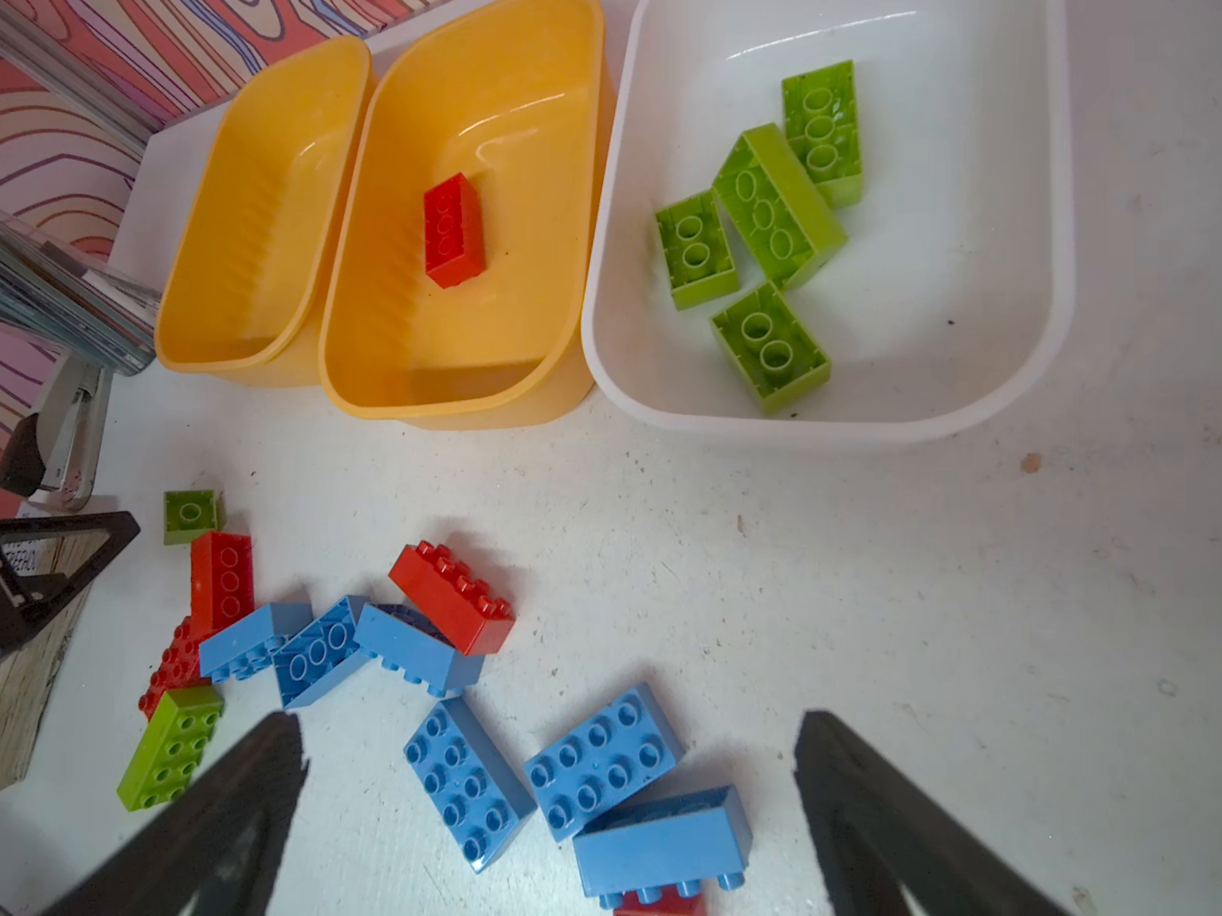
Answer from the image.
The way the light blue brick at (681, 841) must go, vertically in the frame, to land at the white container at (936, 310) is up.
direction to move the light blue brick at (681, 841) to reach the red lego at (453, 210), left or right: left
Which way the white container at (936, 310) moves to reach the light blue brick at (681, 841), left or right in the image: left.
The side of the image the lime green lego at (793, 233) must move toward to reach the red lego at (453, 210) is the left.
Along the camera's depth axis, the lime green lego at (793, 233) relative to the red lego at (453, 210) is closer.
